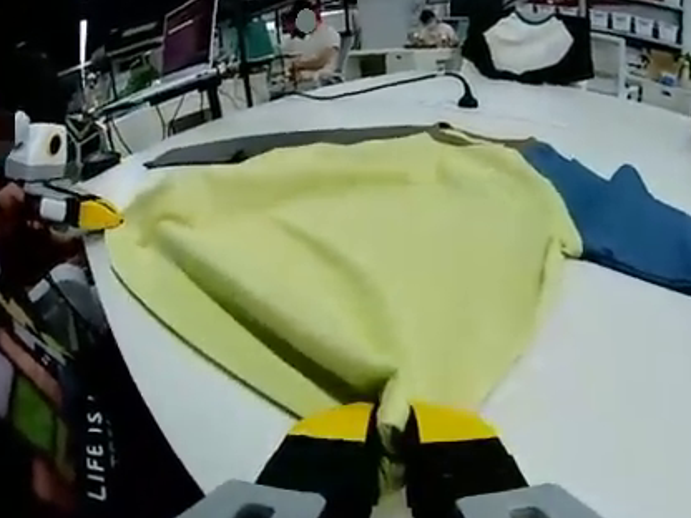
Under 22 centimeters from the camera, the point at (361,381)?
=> Yes
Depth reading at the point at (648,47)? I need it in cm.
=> I'd say 250.7 centimeters.
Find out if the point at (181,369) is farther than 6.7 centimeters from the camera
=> Yes
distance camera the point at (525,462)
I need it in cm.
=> The point at (525,462) sits about 9.8 centimeters away.
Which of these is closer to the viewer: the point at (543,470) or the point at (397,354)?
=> Closer: the point at (543,470)
